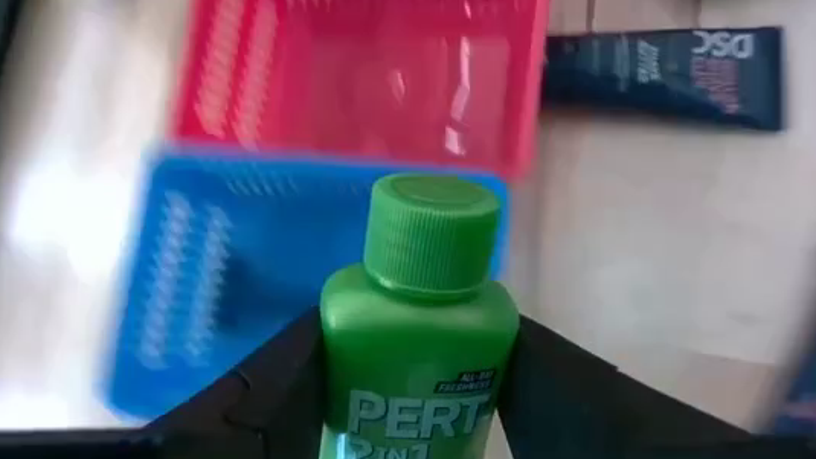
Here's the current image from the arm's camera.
Operator: How far should the jaws open to grab the ribbed cap? Use millimetres. A rough figure will do. Format: JSON
Robot: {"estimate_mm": 22}
Operator: Where in the image can you see a bright green mini bottle? Format: JSON
Robot: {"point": [414, 345]}
